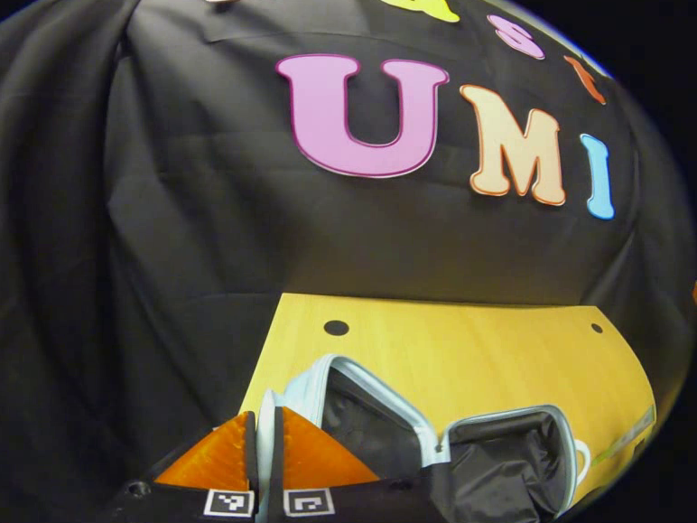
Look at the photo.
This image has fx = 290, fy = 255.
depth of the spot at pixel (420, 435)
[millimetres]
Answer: That's 295 millimetres.
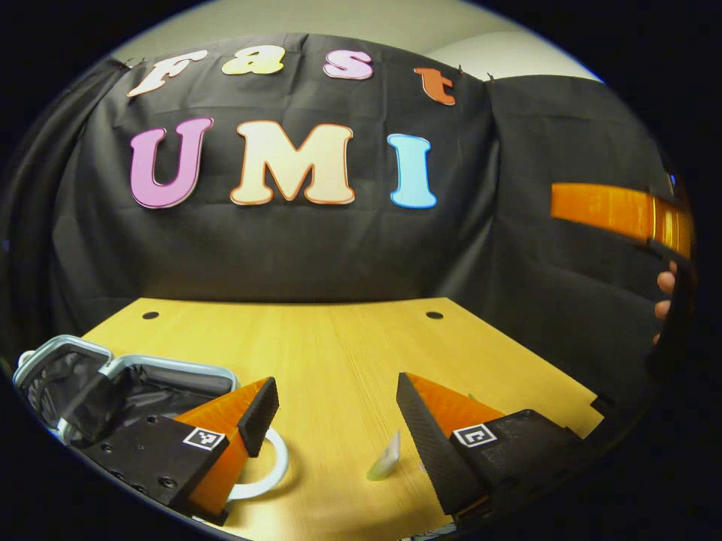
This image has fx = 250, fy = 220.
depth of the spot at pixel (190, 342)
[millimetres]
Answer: That's 401 millimetres.
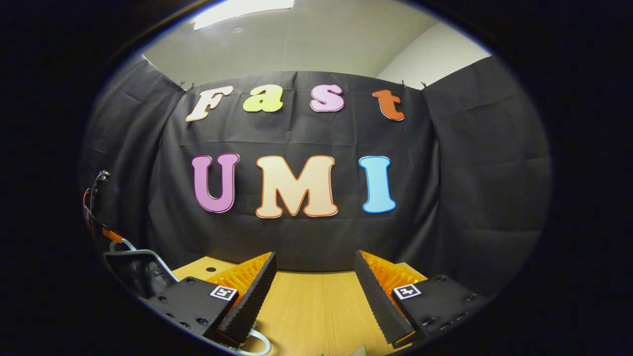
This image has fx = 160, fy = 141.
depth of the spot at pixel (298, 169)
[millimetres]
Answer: That's 676 millimetres.
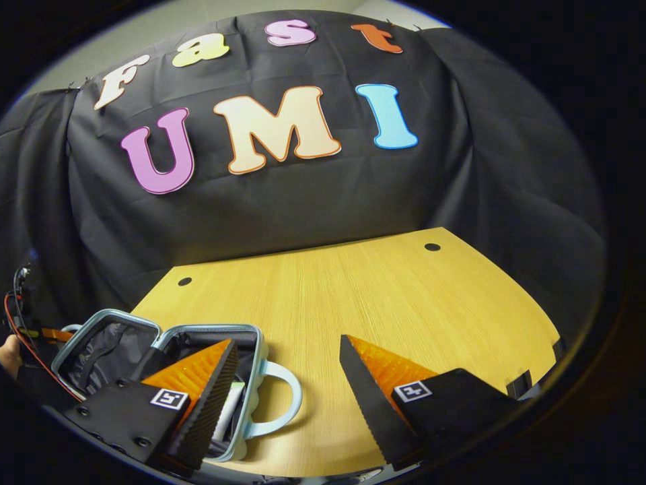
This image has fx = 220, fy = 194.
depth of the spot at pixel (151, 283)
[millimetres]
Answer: That's 663 millimetres.
